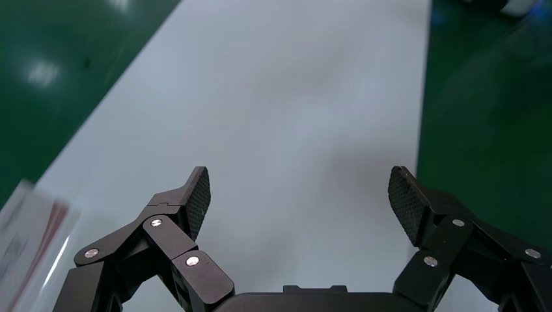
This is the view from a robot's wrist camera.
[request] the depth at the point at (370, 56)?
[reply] Roughly 61.9 cm
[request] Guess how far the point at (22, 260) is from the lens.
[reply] Roughly 33.5 cm
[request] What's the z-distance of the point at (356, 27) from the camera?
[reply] Roughly 65.0 cm
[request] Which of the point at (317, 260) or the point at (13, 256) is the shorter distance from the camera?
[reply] The point at (13, 256)
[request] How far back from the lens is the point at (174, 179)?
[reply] Roughly 44.3 cm
